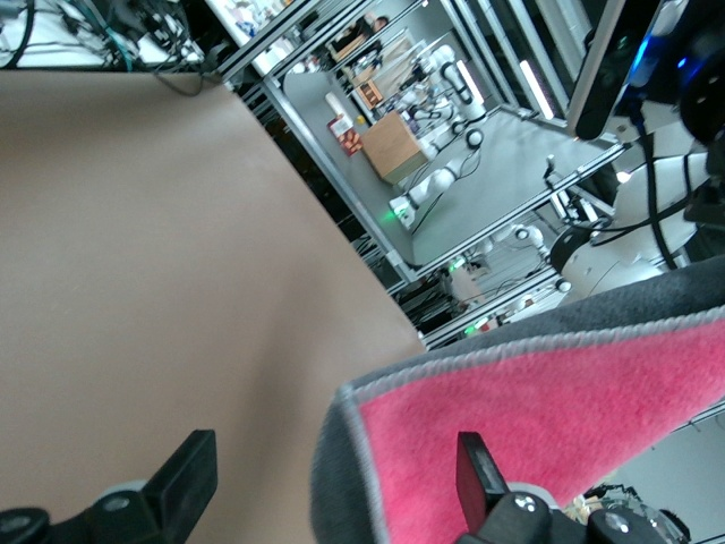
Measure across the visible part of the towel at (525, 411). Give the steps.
Actual size: about 8.5 cm
Endpoints: (497, 330), (554, 496)
Size in pixels = sqrt((554 - 497)^2 + (496 - 330)^2) = 176 px
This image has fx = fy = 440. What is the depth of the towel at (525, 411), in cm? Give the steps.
Distance = focal length * actual size / size in pixels = 440 * 8.5 / 176 = 21.2 cm
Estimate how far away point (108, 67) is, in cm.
84.5
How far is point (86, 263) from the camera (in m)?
0.551
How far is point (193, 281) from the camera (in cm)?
71.5
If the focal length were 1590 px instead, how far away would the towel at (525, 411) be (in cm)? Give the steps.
Distance = focal length * actual size / size in pixels = 1590 * 8.5 / 176 = 76.8 cm
